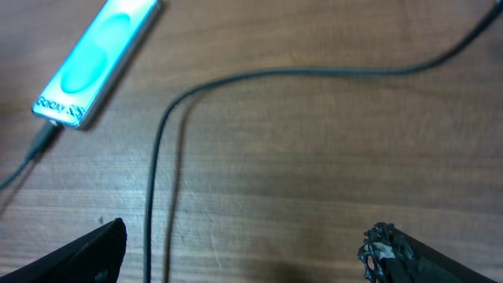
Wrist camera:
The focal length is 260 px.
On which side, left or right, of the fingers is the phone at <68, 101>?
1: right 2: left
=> 2
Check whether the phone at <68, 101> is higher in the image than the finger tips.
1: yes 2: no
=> 1
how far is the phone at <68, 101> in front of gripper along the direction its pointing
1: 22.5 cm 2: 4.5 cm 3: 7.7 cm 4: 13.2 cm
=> 4
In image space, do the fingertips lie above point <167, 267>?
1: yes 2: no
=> 1
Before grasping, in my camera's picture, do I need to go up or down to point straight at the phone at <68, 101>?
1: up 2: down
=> 1
